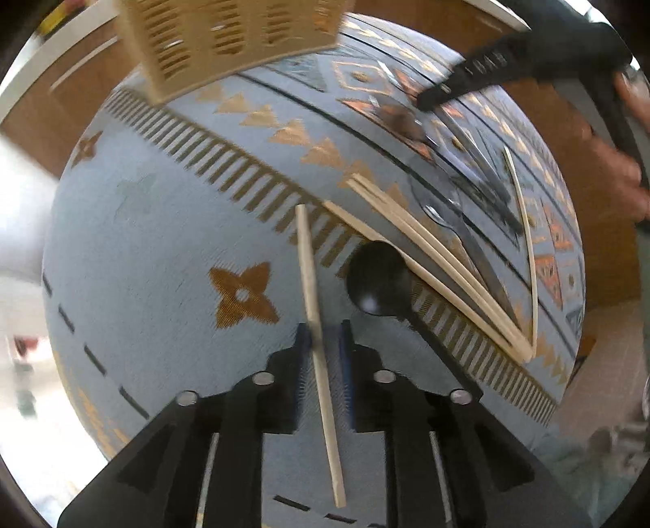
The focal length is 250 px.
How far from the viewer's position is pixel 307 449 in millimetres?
119

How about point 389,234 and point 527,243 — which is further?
point 527,243

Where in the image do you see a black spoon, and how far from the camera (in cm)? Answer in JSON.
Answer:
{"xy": [378, 280], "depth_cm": 12.6}

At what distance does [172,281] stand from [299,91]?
0.531ft

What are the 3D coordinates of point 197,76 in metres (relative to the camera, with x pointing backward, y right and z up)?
(-0.129, -0.098, 0.148)

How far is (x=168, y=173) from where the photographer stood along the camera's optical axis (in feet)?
0.43

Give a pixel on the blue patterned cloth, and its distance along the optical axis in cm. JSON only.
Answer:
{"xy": [154, 228], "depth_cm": 12.5}

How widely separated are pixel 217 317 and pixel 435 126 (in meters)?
0.22

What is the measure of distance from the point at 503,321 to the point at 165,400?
236 millimetres

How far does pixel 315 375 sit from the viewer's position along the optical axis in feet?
0.42

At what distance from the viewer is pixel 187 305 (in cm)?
12.2

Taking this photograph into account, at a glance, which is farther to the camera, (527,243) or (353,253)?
(527,243)

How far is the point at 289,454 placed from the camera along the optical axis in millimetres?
117

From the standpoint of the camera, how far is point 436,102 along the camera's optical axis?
0.15 meters

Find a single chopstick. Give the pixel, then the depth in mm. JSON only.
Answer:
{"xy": [526, 228], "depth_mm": 175}

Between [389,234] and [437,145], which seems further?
[437,145]

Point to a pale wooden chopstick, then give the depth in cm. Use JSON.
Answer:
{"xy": [309, 260], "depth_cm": 13.7}

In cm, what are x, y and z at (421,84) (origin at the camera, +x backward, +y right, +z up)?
(-18.2, 9.5, 18.1)

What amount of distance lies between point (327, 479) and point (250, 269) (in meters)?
0.14

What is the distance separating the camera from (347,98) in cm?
16.2

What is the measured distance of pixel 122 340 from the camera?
0.364 feet
